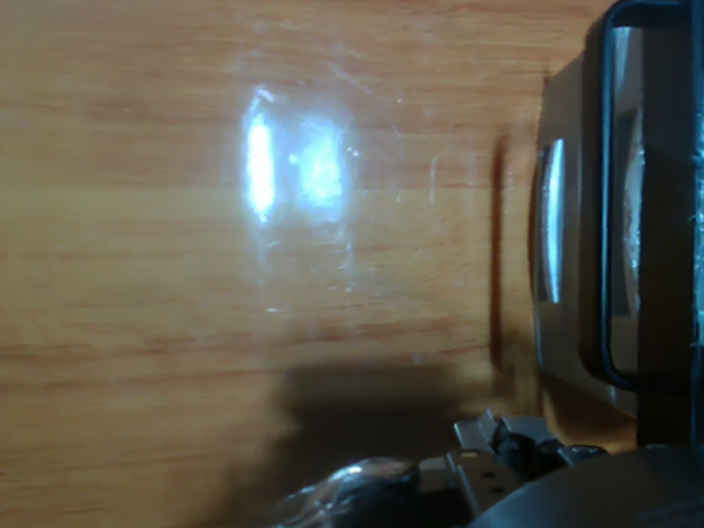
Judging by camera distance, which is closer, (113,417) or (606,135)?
(606,135)

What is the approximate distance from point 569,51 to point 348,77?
12.7 cm

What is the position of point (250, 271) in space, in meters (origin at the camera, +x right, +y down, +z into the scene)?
(-0.056, 0.004, 0.396)

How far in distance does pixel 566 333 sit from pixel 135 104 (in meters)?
0.26

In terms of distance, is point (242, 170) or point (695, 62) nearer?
point (695, 62)

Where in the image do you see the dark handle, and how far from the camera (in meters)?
[599,193], 0.241 meters

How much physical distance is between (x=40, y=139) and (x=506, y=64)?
25.5 centimetres

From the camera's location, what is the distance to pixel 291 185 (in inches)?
15.62

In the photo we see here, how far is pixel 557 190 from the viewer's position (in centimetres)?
36.0

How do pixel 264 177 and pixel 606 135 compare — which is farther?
pixel 264 177

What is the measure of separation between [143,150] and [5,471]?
0.19 meters

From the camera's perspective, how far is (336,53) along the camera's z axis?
1.304ft

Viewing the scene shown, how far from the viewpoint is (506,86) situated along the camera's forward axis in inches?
15.93

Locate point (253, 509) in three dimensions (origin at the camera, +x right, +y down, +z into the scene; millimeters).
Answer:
(-54, 135, 397)

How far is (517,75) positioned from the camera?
0.41m

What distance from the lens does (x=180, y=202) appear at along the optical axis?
0.39 metres

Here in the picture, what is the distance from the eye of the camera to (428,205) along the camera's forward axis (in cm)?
40.2

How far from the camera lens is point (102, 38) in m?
0.39
